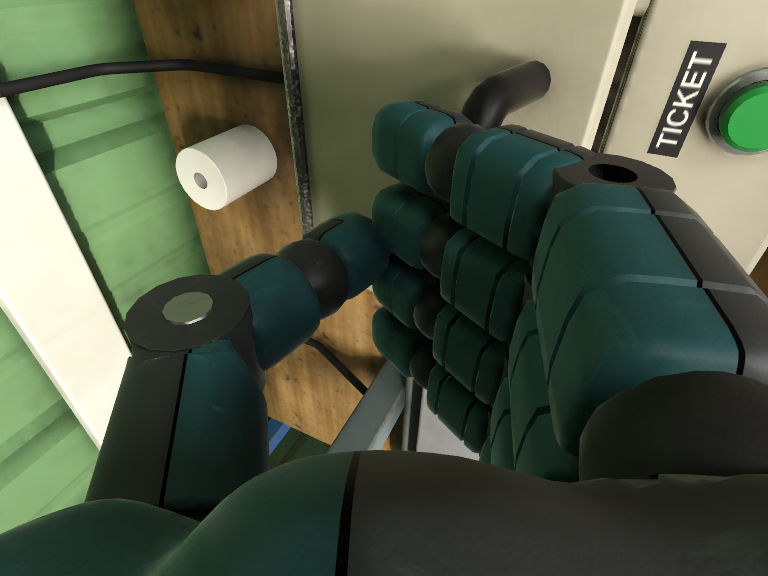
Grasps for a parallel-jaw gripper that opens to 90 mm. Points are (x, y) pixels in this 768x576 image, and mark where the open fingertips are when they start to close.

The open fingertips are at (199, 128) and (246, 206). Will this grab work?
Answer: Yes

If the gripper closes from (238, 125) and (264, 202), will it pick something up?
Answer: No

